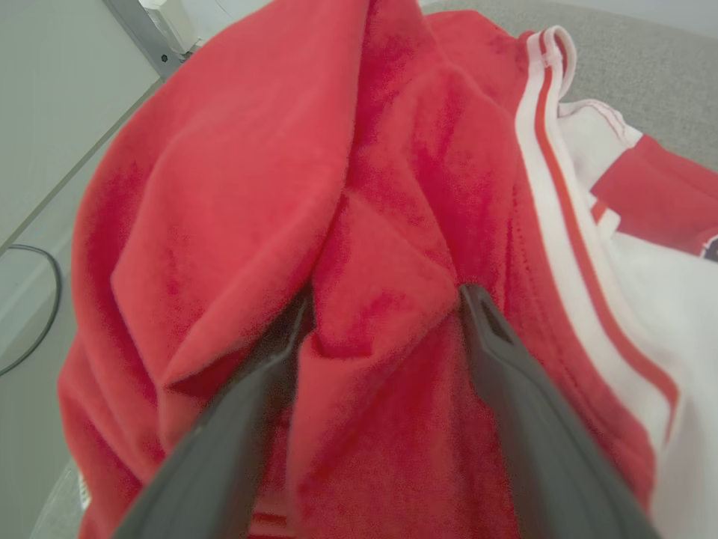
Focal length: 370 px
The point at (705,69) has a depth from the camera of 18 centimeters.
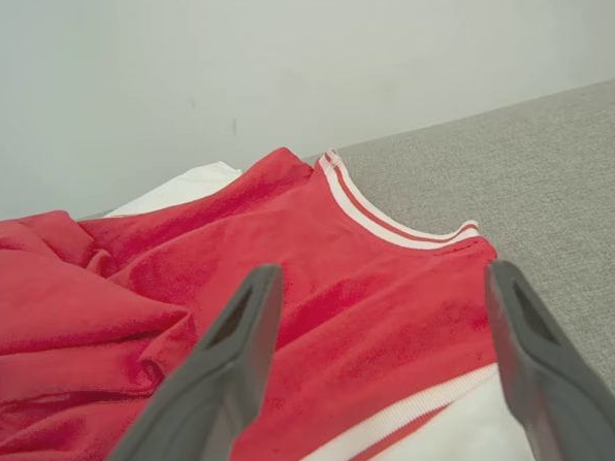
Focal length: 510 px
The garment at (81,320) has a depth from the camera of 21 centimeters.
